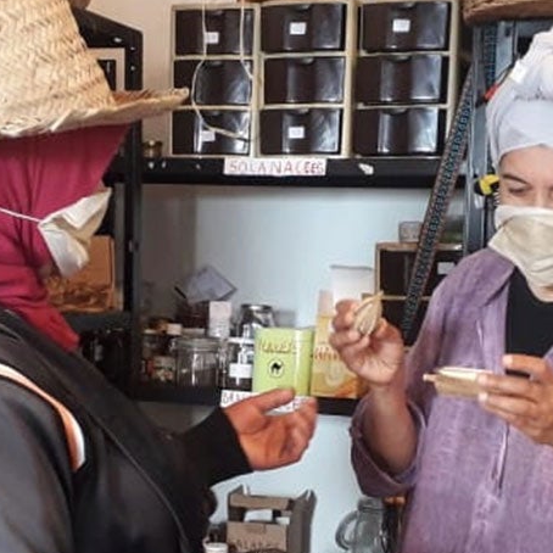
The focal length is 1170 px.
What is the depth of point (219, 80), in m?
2.270
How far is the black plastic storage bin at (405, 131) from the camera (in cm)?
215.0
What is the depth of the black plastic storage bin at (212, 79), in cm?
227.0
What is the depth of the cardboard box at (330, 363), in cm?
225.6
